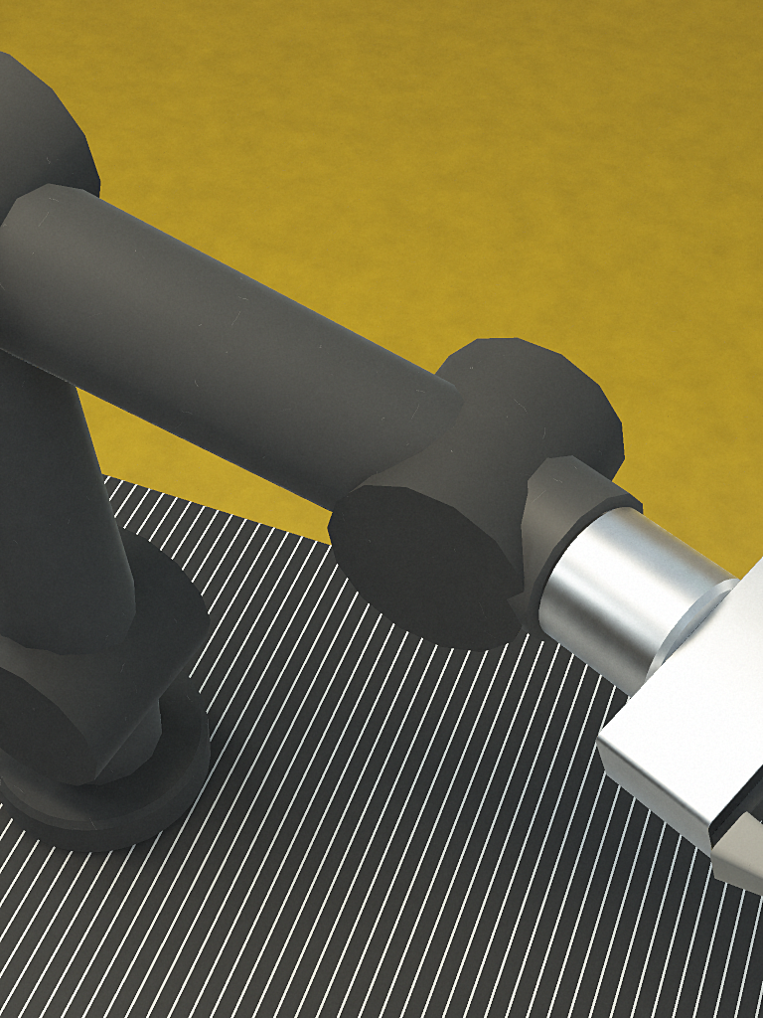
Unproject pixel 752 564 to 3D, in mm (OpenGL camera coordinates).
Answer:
(537, -80, -2140)

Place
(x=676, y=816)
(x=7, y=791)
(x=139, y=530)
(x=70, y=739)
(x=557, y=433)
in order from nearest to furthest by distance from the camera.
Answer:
1. (x=676, y=816)
2. (x=557, y=433)
3. (x=70, y=739)
4. (x=7, y=791)
5. (x=139, y=530)

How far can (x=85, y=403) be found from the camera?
231.3 centimetres

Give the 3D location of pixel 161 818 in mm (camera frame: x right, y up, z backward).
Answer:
(-135, -190, -910)

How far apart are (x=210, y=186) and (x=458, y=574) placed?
83.86 inches

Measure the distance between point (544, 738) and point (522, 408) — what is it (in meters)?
0.354

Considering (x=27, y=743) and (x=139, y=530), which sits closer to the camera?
(x=27, y=743)

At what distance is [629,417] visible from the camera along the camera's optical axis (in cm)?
233.1

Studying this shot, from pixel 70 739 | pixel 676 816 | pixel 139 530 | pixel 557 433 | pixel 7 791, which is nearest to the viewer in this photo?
pixel 676 816

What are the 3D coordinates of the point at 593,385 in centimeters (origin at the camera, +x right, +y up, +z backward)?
(10.2, 6.0, -71.4)

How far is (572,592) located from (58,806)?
399 mm

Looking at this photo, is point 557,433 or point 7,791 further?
point 7,791

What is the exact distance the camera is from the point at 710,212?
105.65 inches

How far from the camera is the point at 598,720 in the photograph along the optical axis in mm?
990

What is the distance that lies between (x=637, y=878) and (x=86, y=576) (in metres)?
0.391

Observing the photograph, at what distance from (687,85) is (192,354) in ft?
8.299

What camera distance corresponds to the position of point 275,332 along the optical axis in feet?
2.157

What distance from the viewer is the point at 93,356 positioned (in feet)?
2.115

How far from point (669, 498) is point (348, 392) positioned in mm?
1618

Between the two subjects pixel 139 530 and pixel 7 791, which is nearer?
pixel 7 791

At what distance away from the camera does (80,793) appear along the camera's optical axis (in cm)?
90.1

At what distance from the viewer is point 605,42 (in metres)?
3.048

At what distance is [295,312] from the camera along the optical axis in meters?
0.671
